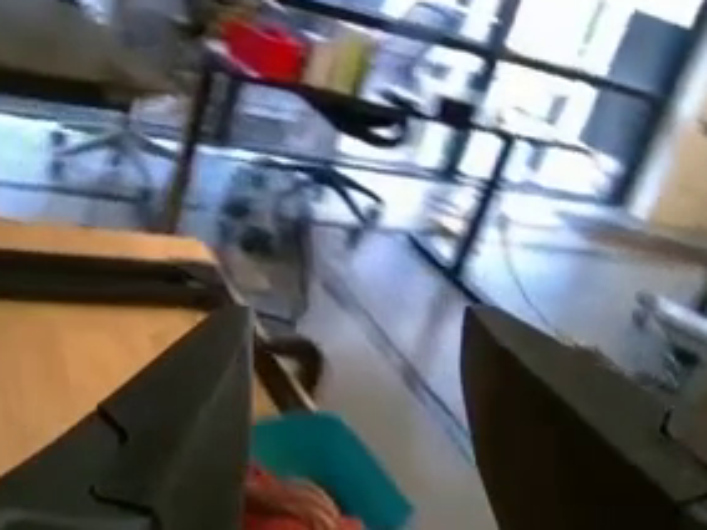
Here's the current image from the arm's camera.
> If I'm looking through this camera, how far away is the surface at (621, 386)? Roughly is fine.
8 centimeters.
> is the camera less than 9.4 centimeters away from the surface at (170, 429)
Yes.
> how far the surface at (344, 304) from the surface at (591, 374)
Roughly is fine.
315 centimeters.
> How far does the surface at (168, 200) lie from the point of view of this shot? Roughly is fine.
293 centimeters.
> Guess how far the surface at (591, 374) is from the lens. Roughly is fine.
9 centimeters.
> Report the depth value at the surface at (628, 182). Roughly is fine.
565 centimeters.
> Report the depth value at the surface at (344, 304). Roughly is fine.
323 centimeters.
